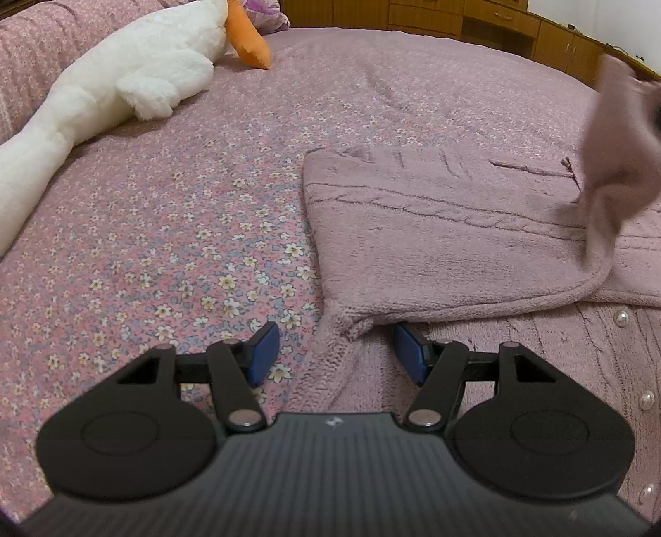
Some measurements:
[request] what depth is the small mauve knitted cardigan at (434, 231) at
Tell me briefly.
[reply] 20.3 centimeters.
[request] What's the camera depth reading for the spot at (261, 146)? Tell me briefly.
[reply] Somewhere near 31.6 centimeters.
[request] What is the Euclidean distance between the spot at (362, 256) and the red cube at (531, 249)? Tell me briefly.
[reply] I can't spot any red cube.
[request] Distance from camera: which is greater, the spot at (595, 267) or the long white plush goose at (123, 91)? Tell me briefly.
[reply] The long white plush goose at (123, 91) is more distant.
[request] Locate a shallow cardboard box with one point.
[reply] I don't see any shallow cardboard box in this image.
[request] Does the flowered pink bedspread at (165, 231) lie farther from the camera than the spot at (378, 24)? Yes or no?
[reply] no
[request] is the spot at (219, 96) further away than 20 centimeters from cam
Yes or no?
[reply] yes
